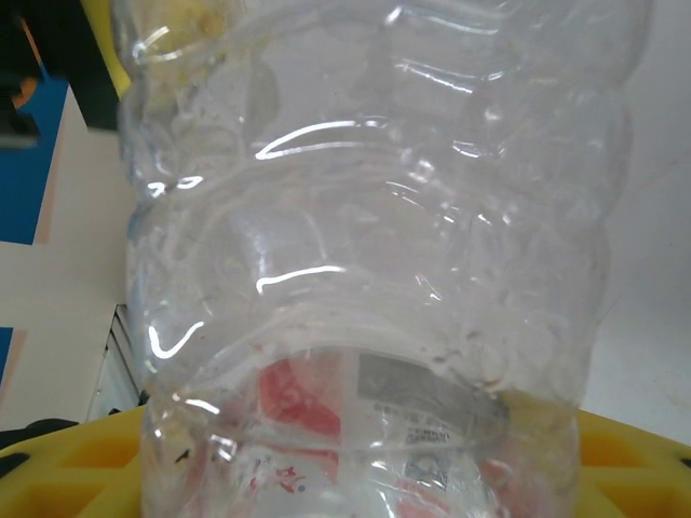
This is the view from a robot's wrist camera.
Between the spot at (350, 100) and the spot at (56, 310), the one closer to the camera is the spot at (350, 100).
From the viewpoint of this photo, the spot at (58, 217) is 568 millimetres away.
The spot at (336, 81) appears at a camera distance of 163 millimetres.
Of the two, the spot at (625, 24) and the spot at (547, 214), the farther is the spot at (625, 24).
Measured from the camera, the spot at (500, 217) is 139 millimetres away.
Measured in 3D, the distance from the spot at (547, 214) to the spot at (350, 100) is 82 millimetres.
